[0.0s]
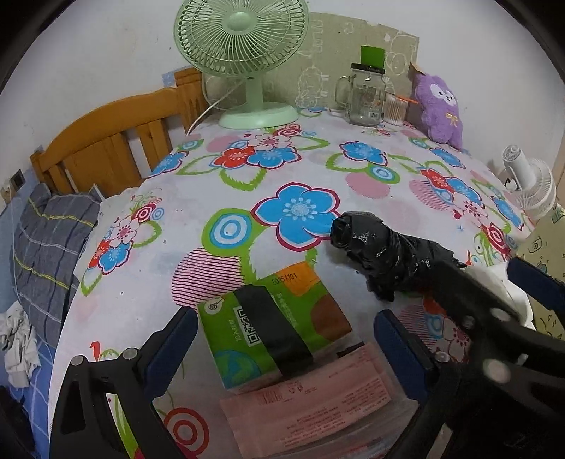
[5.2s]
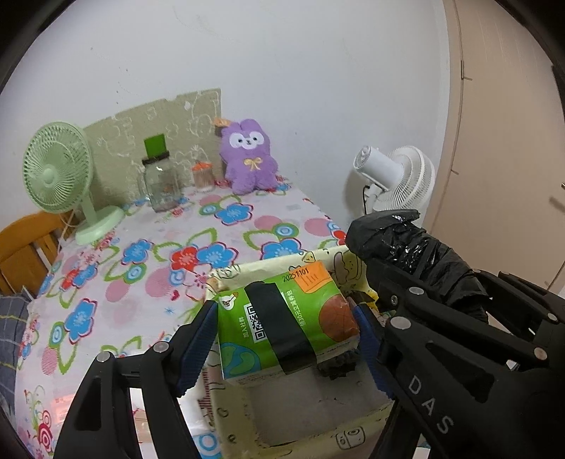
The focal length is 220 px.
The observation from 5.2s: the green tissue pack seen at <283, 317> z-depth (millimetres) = 109
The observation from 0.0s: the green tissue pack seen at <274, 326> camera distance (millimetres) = 107
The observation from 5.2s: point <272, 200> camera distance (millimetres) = 501
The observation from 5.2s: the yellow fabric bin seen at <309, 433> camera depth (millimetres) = 140
